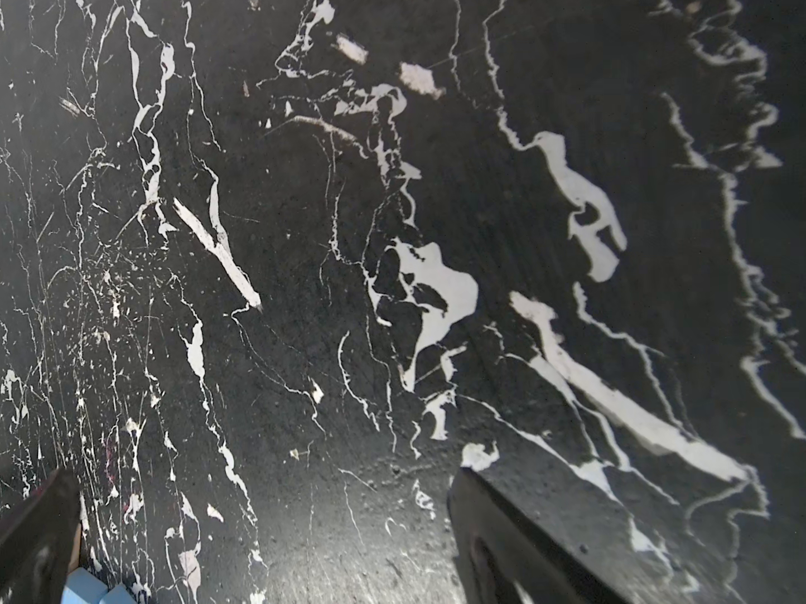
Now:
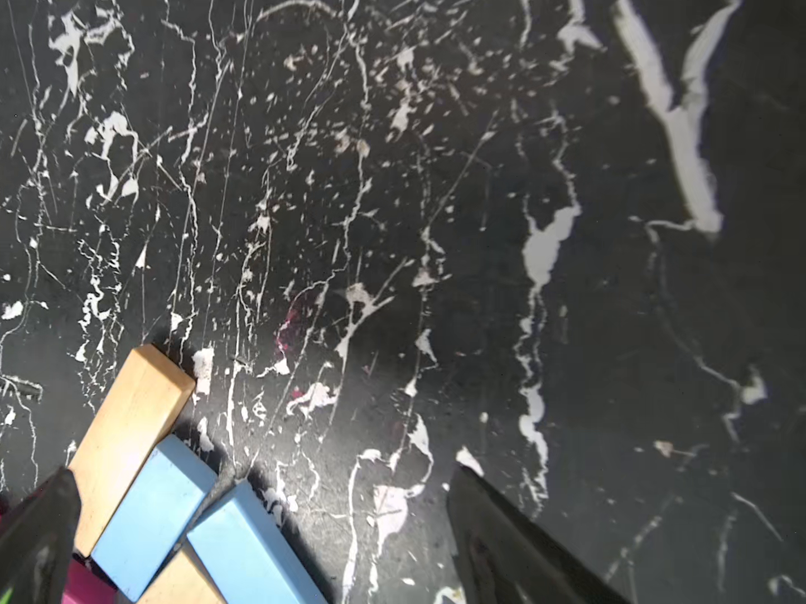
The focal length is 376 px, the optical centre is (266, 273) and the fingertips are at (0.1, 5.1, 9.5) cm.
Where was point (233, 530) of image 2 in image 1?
out of view
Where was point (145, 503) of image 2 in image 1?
out of view
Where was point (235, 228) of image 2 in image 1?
[71, 412]
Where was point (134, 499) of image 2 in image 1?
out of view
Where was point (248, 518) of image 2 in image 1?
out of view
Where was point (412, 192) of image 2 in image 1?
[133, 350]
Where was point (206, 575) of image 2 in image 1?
out of view
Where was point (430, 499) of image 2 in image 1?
[206, 551]
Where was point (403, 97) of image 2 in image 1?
[112, 298]
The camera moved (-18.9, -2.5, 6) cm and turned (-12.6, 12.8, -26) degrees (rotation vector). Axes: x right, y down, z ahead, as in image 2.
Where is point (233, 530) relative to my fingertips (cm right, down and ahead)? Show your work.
Match in image 1: out of view, so can't triangulate
Depth ≈ 15.3 cm
Right of the camera ≈ -1.3 cm
Down from the camera ≈ 9.8 cm
Offset = (right, down, depth) - fingertips = (-1.3, 9.8, 15.3) - (0.1, 5.1, 9.5) = (-1.4, 4.7, 5.8) cm
Between the fingers? no
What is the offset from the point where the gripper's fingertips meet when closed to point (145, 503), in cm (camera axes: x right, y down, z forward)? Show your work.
Match in image 1: out of view, so can't triangulate
Depth ≈ 16.3 cm
Right of the camera ≈ -5.2 cm
Down from the camera ≈ 9.3 cm
Offset = (right, down, depth) - fingertips = (-5.2, 9.3, 16.3) - (0.1, 5.1, 9.5) = (-5.3, 4.2, 6.8) cm
Between the fingers? no
